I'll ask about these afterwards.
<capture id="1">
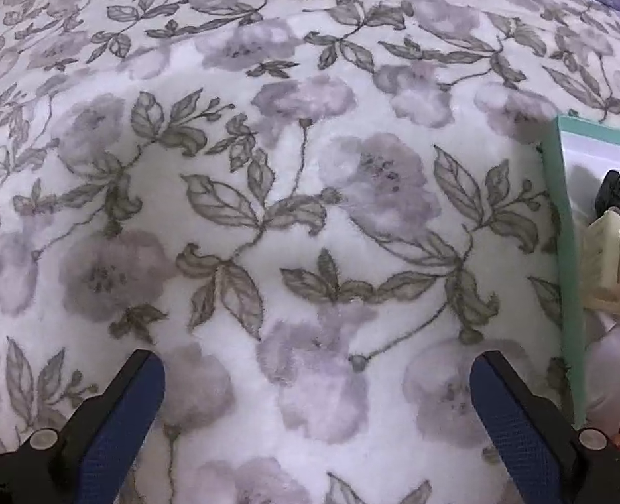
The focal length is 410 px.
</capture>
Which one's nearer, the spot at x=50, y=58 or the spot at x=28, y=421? The spot at x=28, y=421 is closest.
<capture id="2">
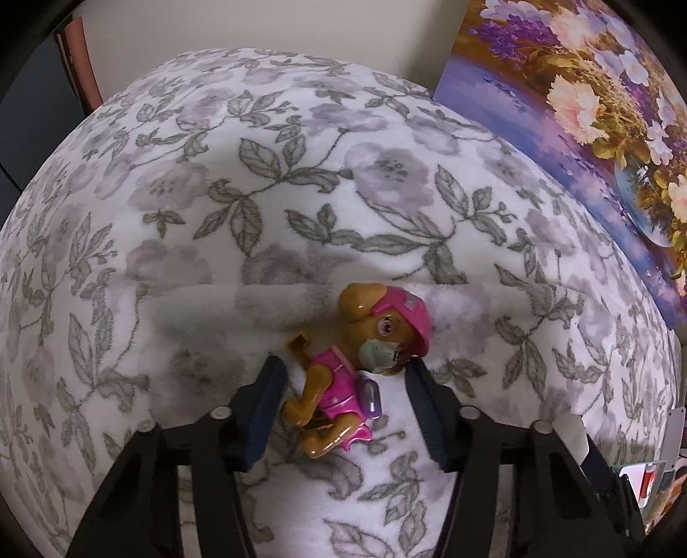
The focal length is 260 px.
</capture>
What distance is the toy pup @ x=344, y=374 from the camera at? 0.102 m from the camera.
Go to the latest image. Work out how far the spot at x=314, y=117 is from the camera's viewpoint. The camera is 0.189 m from the spot at x=314, y=117.
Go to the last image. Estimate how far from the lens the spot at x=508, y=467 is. That's 0.111 m.
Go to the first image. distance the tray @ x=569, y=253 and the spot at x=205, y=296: Roughly 0.196 m.
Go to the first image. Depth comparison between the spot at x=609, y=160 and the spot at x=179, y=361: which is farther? The spot at x=609, y=160 is the farther one.
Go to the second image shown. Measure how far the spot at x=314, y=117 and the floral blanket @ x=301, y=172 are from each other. My estimate is 0.074 m.
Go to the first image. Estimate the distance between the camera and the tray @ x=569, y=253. 0.186 m or so.
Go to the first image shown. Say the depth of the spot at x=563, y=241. It's roughly 0.197 m from the lens.
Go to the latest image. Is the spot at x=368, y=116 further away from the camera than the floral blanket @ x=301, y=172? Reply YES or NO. YES
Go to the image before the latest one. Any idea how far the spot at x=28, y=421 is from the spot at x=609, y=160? Just about 0.418 m.
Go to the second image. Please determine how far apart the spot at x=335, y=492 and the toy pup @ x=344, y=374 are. They're about 0.065 m apart.
